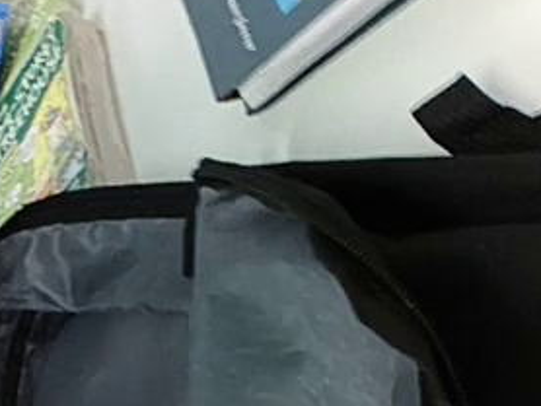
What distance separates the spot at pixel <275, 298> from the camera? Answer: about 21.4 centimetres
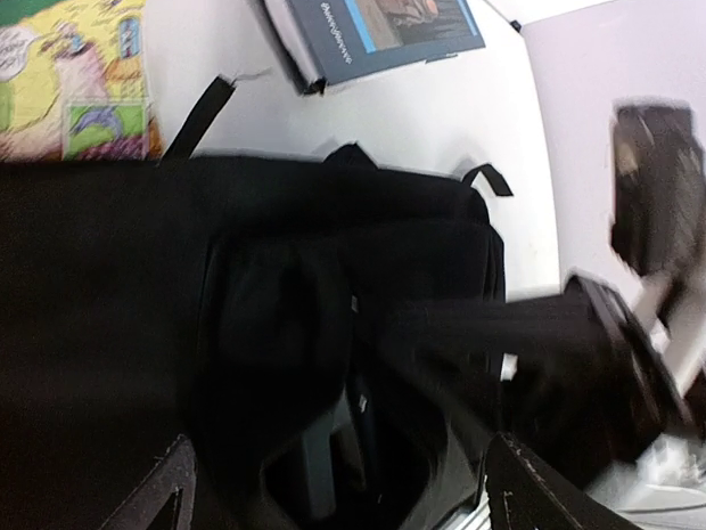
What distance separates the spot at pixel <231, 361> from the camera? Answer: about 15.3 centimetres
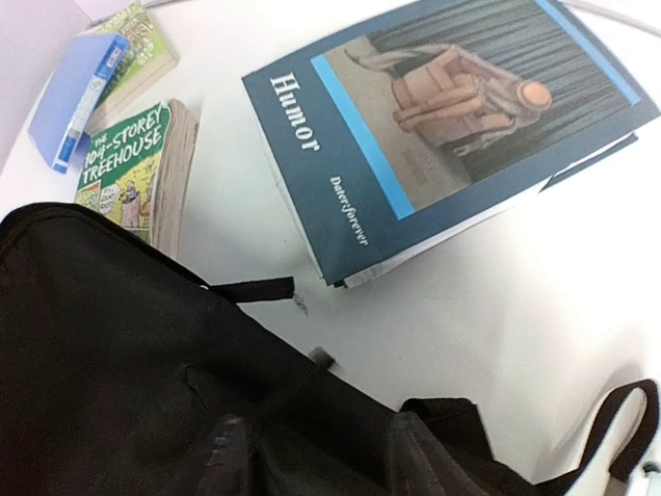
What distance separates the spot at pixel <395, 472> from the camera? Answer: about 7.9 centimetres
